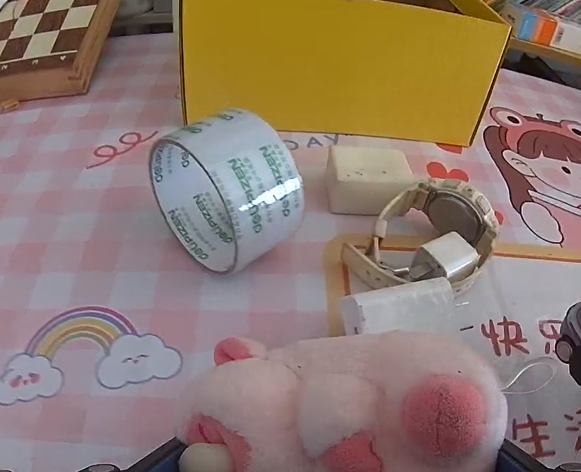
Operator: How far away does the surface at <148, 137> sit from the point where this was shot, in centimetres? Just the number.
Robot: 37.3
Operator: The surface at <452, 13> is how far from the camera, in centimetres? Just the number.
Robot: 30.5
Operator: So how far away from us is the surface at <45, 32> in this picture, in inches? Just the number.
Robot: 15.7
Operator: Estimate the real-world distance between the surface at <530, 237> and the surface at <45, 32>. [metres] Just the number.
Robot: 0.469
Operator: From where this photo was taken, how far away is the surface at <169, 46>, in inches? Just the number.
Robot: 20.0
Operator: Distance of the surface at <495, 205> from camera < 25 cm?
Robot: no
